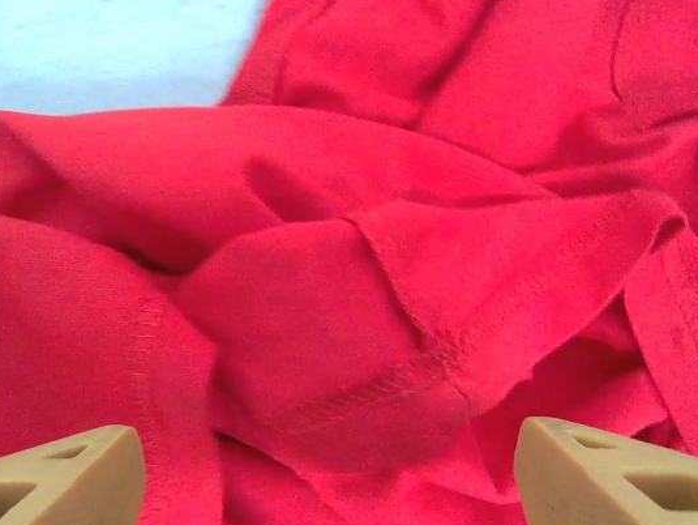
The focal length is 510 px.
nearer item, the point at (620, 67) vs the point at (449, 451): The point at (449, 451)
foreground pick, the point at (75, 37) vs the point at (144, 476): The point at (144, 476)
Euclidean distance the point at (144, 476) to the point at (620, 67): 19 centimetres
